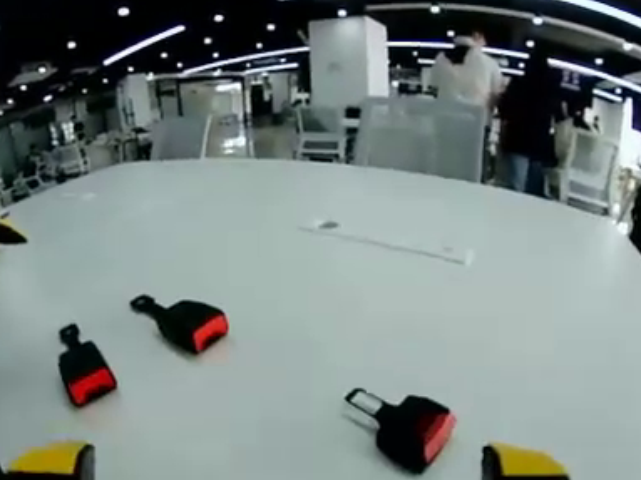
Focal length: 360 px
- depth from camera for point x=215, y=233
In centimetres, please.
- The distance between the lens and point x=215, y=233 is 62.8 cm.
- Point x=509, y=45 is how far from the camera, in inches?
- From the viewpoint of this photo, point x=509, y=45 is 185.9 in away.
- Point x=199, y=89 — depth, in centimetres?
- Along the camera's viewing axis, point x=199, y=89 is 617.0 cm out.
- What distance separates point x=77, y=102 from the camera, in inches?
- The camera is separated from point x=77, y=102 by 212.4 in.
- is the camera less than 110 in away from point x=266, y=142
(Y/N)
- N
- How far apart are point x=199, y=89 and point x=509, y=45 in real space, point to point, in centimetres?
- The direct distance between point x=199, y=89 and point x=509, y=45 works out to 569.4 cm.
